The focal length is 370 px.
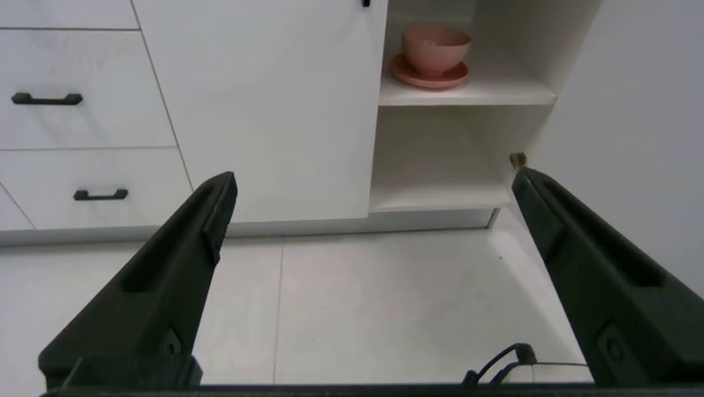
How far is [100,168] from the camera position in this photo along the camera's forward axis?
0.728 meters

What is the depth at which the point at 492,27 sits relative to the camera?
97.8 centimetres

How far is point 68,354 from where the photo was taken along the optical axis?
0.213ft

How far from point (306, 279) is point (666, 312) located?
32.18 inches

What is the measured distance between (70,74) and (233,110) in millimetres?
263

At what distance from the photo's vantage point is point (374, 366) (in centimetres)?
71.8

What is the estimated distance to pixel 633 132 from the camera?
0.601 m

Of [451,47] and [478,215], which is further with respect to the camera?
[478,215]

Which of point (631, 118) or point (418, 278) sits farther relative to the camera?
point (418, 278)

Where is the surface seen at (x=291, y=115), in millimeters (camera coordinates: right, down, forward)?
(-110, -151, 678)

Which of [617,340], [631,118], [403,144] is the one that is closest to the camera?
[617,340]

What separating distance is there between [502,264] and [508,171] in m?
0.232

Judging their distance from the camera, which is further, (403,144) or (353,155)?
(403,144)

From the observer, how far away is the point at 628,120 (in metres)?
0.605

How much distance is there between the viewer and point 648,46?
56.5 cm

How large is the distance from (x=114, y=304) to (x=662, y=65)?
0.732m

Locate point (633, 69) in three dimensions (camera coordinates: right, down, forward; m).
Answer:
(0.451, -0.206, 0.591)

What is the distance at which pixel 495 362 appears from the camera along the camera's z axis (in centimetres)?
72.5

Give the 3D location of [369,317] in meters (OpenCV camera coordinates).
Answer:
(0.039, 0.259, 0.794)

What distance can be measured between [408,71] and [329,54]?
0.213 metres

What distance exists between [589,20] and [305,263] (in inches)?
29.42

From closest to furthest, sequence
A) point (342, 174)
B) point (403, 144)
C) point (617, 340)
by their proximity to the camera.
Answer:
point (617, 340)
point (342, 174)
point (403, 144)

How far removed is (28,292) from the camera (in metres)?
0.810
